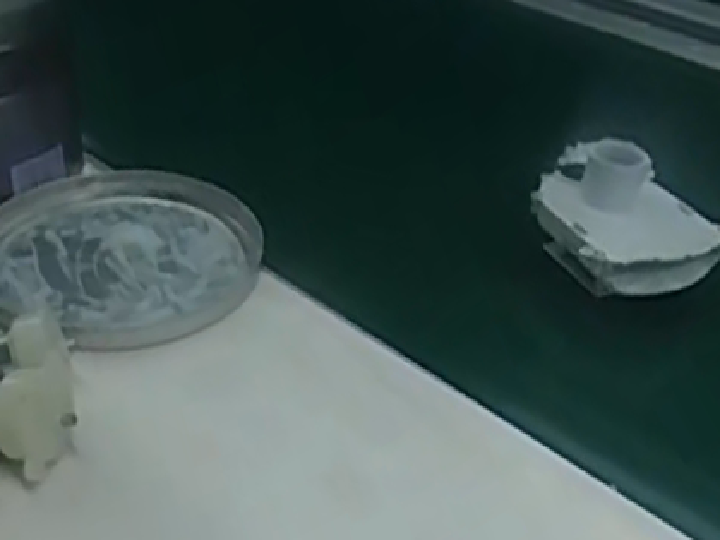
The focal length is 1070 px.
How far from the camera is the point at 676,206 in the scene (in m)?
0.511

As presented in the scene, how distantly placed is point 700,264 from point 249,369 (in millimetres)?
209

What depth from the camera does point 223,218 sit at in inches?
20.96

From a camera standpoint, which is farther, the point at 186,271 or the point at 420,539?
the point at 186,271

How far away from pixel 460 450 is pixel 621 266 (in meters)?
0.131

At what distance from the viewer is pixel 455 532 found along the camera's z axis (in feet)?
1.188

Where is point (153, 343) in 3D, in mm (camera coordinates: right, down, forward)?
(-86, 31, 442)

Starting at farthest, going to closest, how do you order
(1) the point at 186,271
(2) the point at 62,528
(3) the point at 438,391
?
(1) the point at 186,271 > (3) the point at 438,391 > (2) the point at 62,528

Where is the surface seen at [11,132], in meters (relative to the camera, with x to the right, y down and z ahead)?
(-0.173, -0.068, 0.524)

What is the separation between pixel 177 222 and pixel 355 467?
0.189 m

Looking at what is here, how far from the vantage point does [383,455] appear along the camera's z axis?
15.25 inches

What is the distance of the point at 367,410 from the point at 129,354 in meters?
0.105

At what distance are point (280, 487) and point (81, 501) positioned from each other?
69 millimetres

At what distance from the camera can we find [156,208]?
20.70 inches

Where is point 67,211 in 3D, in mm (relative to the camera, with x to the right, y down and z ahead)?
(-145, -29, 525)

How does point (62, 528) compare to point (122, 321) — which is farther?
point (122, 321)

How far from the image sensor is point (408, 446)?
0.390 m

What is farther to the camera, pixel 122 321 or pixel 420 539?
pixel 122 321

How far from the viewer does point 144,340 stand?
44.1 centimetres

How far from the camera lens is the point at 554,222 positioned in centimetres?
50.2

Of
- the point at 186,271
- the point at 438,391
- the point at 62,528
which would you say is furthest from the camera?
the point at 186,271

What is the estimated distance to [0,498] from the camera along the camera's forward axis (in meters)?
0.361

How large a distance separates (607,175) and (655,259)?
0.056m
